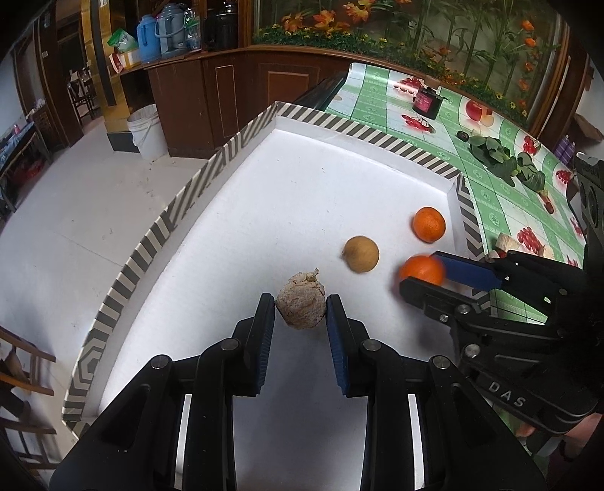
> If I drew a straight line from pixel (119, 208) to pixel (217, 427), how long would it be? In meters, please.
approximately 1.618 m
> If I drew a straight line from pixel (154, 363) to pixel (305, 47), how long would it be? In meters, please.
approximately 1.329 m
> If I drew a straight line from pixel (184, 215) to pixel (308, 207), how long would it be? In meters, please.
approximately 0.098 m
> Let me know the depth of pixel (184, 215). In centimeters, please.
approximately 14.5 cm
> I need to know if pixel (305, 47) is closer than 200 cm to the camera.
yep
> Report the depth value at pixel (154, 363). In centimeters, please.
approximately 6.2 cm
